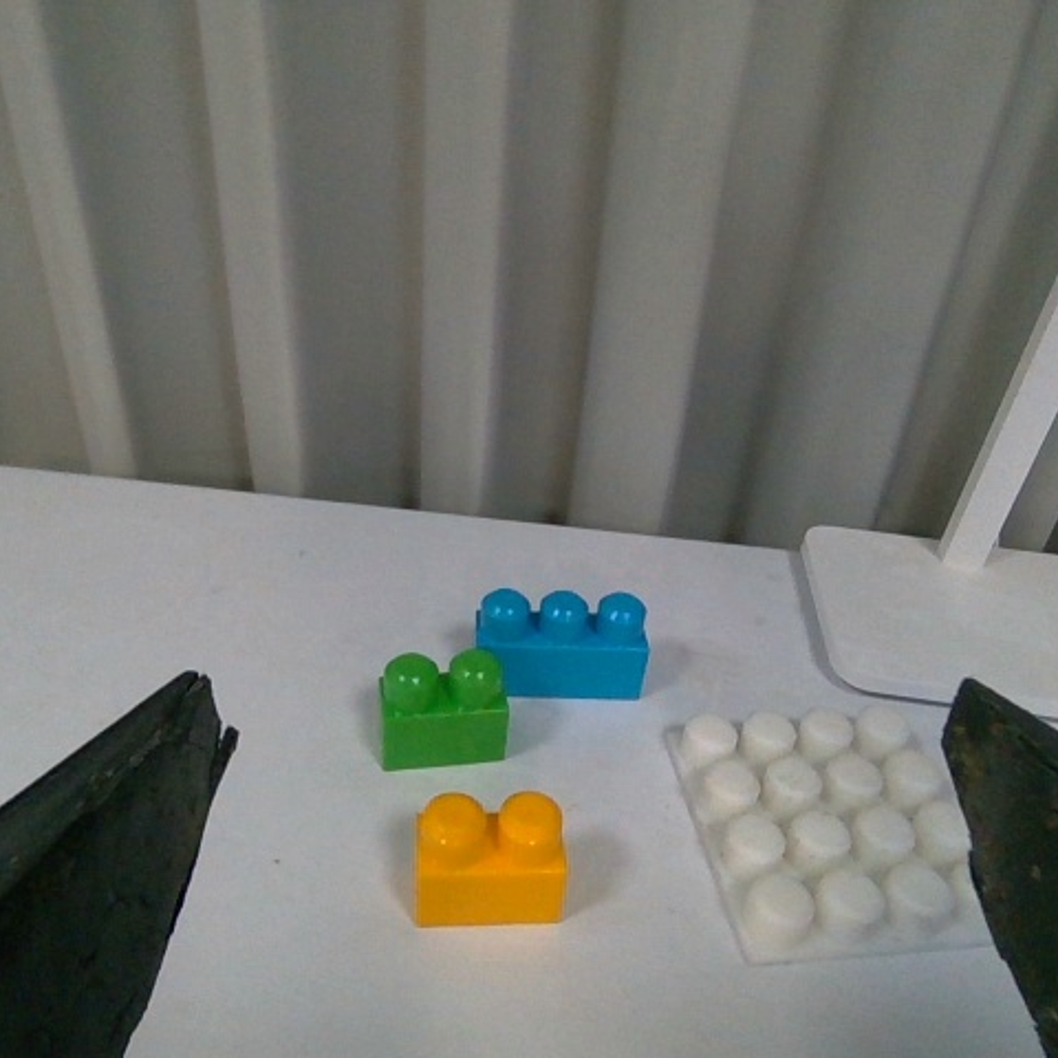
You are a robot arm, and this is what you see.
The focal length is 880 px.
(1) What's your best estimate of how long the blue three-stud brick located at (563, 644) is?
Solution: ~9.7 centimeters
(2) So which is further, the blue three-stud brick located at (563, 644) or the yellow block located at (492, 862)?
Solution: the blue three-stud brick
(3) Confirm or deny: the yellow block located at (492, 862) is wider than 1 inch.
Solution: yes
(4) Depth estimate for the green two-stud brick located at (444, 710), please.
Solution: ~44.0 centimeters
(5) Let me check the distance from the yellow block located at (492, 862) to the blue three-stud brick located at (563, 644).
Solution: ~14.9 centimeters
